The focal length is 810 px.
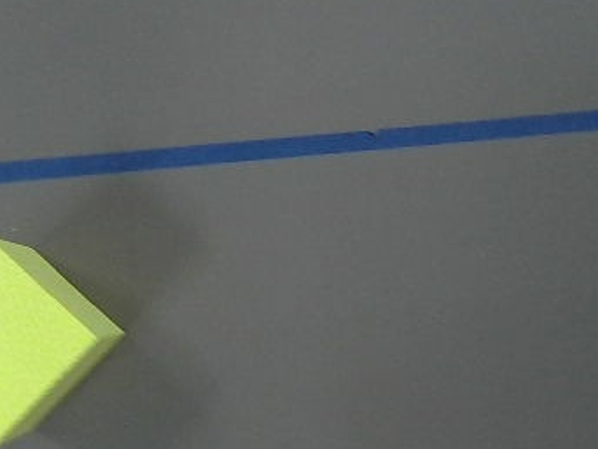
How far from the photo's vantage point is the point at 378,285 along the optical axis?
0.386m

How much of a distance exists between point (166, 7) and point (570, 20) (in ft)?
0.644

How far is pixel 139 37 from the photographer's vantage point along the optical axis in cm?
38.9

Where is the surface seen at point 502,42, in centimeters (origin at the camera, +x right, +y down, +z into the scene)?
(9.9, -8.8, 40.0)

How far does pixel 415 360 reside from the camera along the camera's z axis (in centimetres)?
38.4

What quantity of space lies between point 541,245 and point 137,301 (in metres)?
0.195

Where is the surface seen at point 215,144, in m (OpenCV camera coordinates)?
(-0.039, -0.038, 0.387)

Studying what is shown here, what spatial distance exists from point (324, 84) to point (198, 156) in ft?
0.228

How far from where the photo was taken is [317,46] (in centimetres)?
39.4

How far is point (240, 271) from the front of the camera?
1.255 ft

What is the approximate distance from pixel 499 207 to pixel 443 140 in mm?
42

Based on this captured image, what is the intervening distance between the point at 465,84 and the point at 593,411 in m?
0.169

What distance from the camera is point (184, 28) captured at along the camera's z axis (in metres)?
0.391

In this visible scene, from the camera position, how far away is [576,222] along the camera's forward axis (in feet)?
1.294

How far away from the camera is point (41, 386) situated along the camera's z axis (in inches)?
12.20

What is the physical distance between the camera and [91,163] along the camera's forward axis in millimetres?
383

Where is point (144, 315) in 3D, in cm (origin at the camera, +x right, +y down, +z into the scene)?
(-7.2, 4.3, 37.8)

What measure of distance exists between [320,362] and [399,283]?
0.174ft
